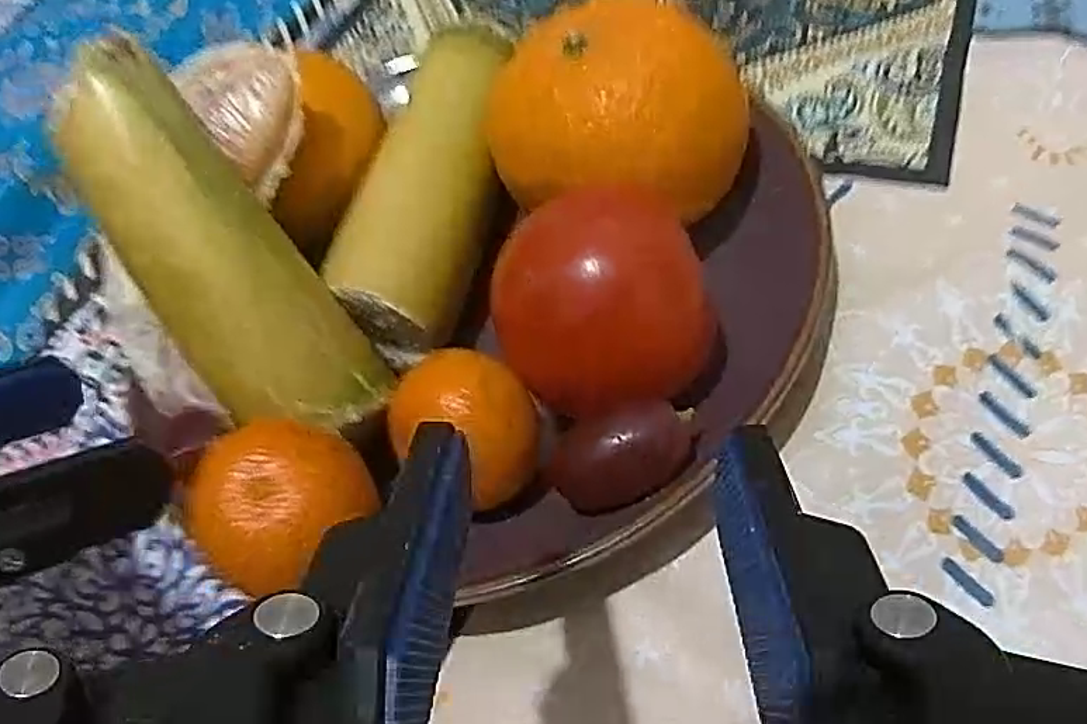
If you faced the camera, which of your ears, left or right, would be nearer to the brown plate at x=769, y=272?
left
Which way should the camera pan to bring the brown plate at x=769, y=272 to the centre of the view, right or left?
right
If this image loads line by line from the bottom up, which of the red tomato at x=598, y=279 or the orange at x=613, y=87 appears on screen first?
the red tomato
